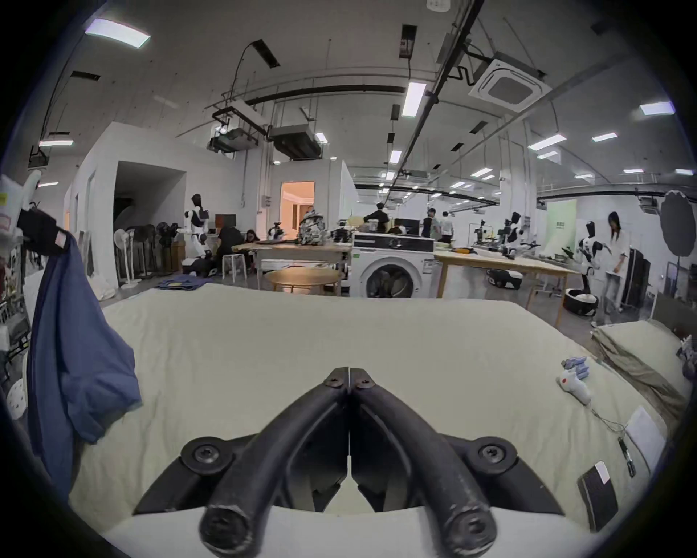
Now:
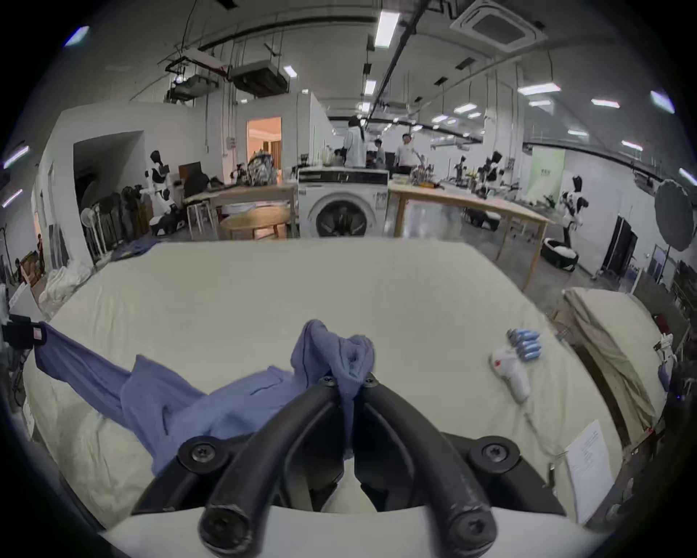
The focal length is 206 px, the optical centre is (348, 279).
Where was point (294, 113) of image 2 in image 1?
[326, 178]
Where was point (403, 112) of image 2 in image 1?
[423, 180]
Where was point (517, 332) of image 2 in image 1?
[569, 360]
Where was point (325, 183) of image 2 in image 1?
[378, 248]
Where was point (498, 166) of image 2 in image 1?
[517, 226]
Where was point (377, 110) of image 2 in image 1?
[399, 179]
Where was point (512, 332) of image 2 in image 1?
[565, 362]
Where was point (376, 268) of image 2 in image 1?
[448, 324]
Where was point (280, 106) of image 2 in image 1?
[313, 171]
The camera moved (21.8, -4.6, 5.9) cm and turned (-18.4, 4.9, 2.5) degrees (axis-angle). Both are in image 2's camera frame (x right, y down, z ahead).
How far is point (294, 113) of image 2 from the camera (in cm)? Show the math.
Same point in image 1: (326, 178)
Lens distortion: too large to triangulate
Depth ≈ 453.1 cm
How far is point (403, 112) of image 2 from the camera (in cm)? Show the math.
Same point in image 1: (423, 180)
Lens distortion: too large to triangulate
Depth ≈ 604.5 cm
